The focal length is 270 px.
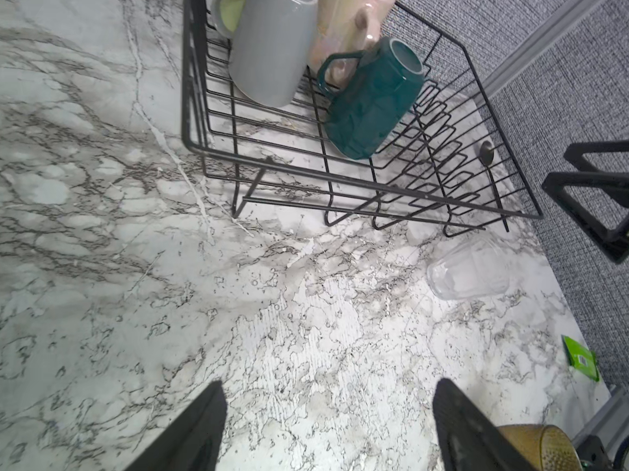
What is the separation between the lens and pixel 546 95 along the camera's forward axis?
63.6cm

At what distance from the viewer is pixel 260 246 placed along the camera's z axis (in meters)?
0.278

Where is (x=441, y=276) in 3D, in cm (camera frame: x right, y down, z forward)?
(17.5, 5.4, 36.8)

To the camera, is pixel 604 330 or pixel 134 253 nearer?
pixel 134 253

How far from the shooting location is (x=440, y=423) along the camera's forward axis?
73 millimetres

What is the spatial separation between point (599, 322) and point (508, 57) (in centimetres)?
62.6

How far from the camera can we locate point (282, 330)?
0.842 feet

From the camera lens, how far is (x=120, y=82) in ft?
0.901

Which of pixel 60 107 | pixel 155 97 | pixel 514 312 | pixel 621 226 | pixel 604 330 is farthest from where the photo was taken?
pixel 604 330

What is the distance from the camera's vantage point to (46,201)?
0.213 m

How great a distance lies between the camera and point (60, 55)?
0.845 ft

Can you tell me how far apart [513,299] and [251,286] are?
17.88 inches

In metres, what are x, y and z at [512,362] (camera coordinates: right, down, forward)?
(0.298, 0.180, 0.394)

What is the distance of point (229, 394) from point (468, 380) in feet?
0.979

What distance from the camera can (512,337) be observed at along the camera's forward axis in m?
0.417

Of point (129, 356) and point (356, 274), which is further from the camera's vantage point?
point (356, 274)

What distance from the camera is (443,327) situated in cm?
35.5

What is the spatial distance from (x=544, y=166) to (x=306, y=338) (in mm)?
721

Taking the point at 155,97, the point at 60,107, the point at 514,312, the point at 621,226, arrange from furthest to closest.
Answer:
the point at 514,312 → the point at 155,97 → the point at 60,107 → the point at 621,226

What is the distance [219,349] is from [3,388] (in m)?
0.122

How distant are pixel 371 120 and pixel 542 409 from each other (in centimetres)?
46.2

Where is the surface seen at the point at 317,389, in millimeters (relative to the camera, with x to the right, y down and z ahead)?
(4, 134, 251)

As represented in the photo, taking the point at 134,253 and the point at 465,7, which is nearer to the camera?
the point at 134,253
